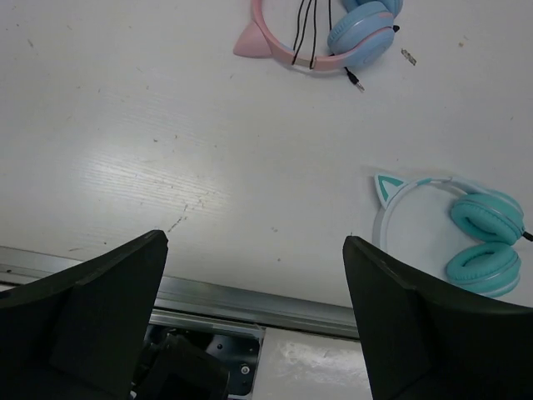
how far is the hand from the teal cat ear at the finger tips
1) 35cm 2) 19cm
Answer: 1
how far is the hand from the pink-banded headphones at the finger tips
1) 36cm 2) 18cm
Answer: 1
